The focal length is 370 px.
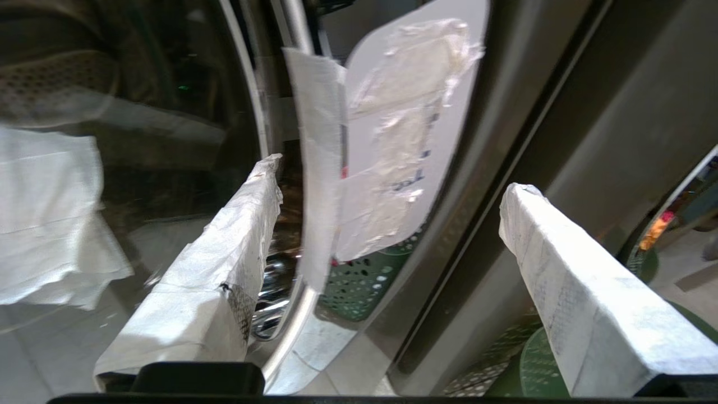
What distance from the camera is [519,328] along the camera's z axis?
1.182ft

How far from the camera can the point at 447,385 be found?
472 mm

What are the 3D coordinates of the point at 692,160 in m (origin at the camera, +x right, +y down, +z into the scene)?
(0.182, -0.024, 0.196)

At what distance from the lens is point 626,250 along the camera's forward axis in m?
0.264

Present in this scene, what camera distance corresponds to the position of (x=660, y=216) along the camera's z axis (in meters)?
0.235

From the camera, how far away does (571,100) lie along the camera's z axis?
18.5 centimetres

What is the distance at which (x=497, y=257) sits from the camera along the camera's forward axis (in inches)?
10.68

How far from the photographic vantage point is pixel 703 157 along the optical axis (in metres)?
0.195

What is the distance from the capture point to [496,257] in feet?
0.890

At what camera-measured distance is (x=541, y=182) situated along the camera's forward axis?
8.66 inches
